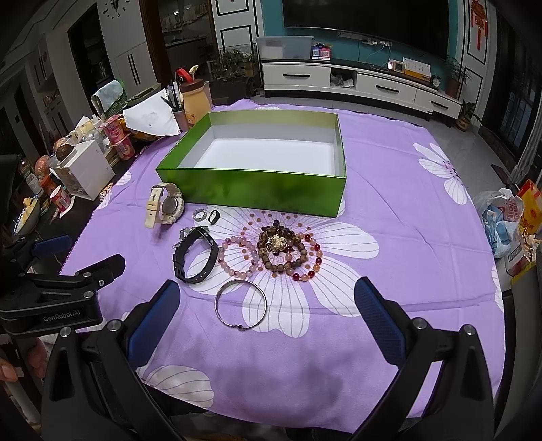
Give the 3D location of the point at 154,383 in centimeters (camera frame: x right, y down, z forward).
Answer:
(-13.3, 19.1, 16.1)

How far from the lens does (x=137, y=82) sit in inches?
76.10

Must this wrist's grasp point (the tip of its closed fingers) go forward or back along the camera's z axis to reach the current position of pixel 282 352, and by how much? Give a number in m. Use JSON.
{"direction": "forward", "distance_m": 0.058}

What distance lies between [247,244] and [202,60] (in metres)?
4.11

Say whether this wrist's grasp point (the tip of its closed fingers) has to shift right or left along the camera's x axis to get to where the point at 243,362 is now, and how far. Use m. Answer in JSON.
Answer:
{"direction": "left", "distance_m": 0.027}

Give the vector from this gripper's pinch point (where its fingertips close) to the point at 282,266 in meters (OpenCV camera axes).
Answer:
(0.015, 0.017, 0.111)

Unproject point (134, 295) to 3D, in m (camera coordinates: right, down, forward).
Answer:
(-0.186, 0.105, 0.234)

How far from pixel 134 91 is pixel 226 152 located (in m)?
2.93

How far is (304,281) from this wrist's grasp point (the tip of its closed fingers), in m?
0.12

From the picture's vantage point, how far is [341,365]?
170 millimetres

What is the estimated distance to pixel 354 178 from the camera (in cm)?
33.8

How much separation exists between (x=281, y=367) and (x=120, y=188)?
1.525ft

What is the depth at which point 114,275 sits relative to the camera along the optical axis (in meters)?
0.13

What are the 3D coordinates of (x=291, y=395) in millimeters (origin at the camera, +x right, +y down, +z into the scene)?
(24, 177, 155)

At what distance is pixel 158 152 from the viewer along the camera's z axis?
0.46 m

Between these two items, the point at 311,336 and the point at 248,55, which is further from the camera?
the point at 248,55

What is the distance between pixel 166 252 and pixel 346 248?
250mm

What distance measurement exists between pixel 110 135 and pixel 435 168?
0.80 metres

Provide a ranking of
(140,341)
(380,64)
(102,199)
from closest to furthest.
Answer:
(140,341) → (102,199) → (380,64)

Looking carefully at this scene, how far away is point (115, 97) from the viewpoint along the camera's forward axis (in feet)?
1.52

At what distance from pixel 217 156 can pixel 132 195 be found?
0.654 ft

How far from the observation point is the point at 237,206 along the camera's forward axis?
31.3cm

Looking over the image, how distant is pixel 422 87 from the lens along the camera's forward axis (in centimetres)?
120.9

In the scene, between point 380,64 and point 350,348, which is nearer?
point 350,348

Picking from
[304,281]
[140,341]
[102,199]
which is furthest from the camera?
[102,199]

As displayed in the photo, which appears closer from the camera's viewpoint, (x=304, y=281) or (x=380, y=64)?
(x=304, y=281)

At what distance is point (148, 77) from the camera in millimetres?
1888
